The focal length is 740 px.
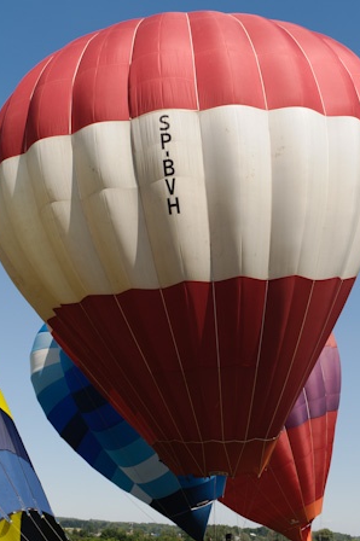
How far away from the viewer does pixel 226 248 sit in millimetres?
11700

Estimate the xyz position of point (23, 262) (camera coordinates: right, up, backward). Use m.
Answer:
(-2.74, 0.14, -13.05)

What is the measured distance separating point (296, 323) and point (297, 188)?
2.30 m

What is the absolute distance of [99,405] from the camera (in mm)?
20784

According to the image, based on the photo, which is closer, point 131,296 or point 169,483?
point 131,296

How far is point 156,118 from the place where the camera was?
1156 cm

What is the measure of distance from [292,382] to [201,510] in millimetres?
11382

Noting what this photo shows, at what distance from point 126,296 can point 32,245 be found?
1.92 metres

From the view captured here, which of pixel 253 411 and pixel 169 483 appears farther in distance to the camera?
pixel 169 483

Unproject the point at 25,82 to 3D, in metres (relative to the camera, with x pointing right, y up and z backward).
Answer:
(-2.76, 3.37, -13.43)

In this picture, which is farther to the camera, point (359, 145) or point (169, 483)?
point (169, 483)

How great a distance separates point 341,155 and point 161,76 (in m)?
3.17

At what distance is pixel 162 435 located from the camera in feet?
43.7

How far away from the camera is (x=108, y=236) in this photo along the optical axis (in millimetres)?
11792

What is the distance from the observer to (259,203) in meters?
11.6

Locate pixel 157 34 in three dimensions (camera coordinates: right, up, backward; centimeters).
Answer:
(-37, 395, -1254)

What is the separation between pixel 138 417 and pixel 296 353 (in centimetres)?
312

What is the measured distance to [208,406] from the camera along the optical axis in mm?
12673

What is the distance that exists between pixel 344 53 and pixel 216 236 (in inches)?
179

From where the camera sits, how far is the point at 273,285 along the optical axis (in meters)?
12.0

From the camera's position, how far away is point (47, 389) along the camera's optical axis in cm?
2289
